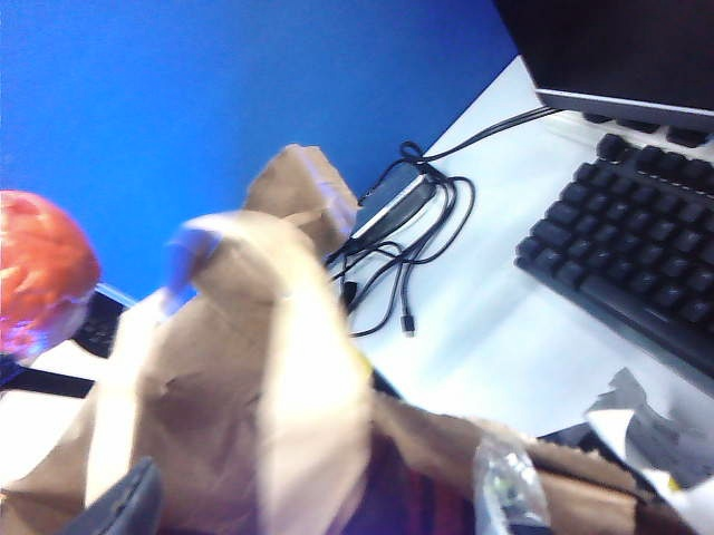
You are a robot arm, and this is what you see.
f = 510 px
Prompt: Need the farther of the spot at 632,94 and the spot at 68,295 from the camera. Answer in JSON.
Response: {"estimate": "spot at 632,94"}

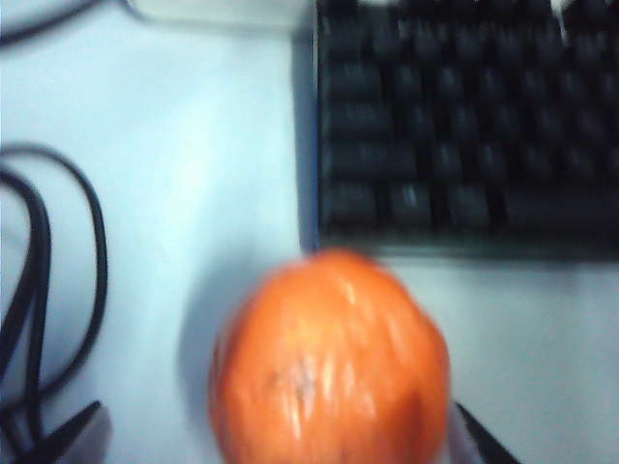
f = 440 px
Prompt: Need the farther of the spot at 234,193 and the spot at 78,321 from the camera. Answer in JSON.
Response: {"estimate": "spot at 234,193"}

